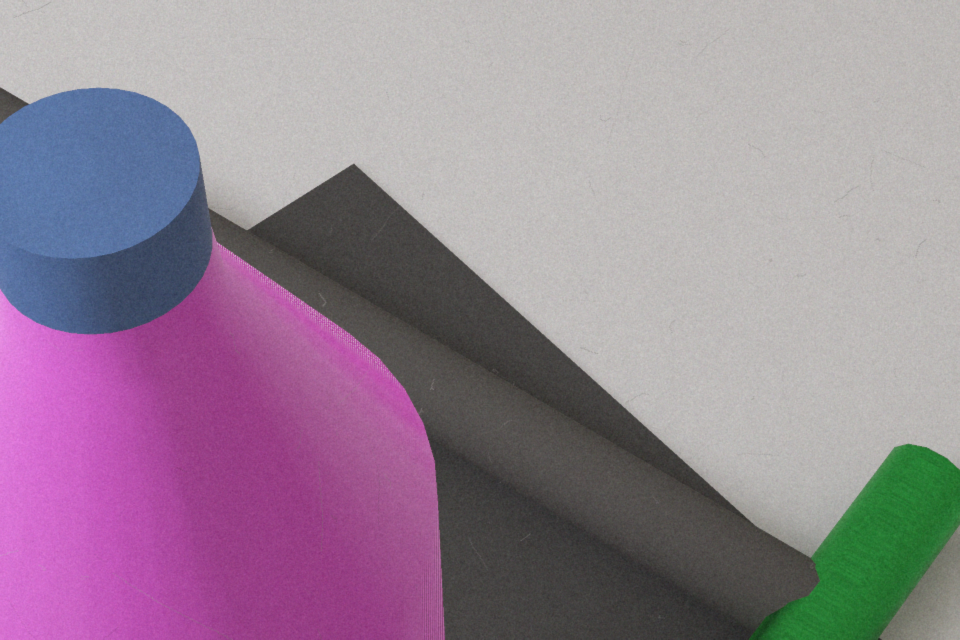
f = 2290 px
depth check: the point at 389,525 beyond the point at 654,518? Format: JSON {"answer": false}
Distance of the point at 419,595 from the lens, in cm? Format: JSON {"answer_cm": 35.6}
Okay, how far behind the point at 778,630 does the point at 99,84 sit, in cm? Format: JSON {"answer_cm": 15.9}
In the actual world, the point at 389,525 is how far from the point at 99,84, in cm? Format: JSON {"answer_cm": 42.4}
